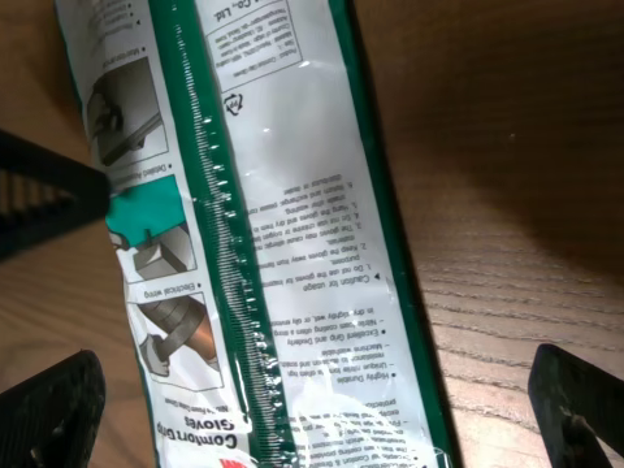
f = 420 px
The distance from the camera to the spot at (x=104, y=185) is 16.0cm.
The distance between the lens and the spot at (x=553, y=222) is 12.4cm.
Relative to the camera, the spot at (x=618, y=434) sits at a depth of 7.0cm.
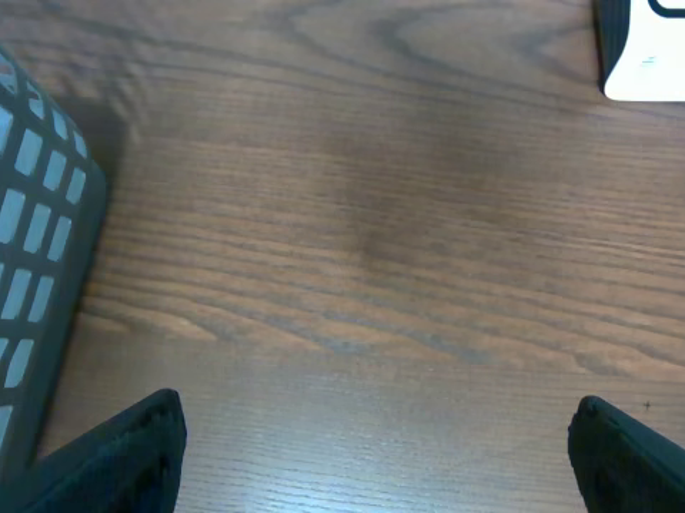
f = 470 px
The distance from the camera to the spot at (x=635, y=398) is 28.8cm.
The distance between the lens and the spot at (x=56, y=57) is 38.0cm.
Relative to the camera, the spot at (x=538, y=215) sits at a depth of 32.1cm.
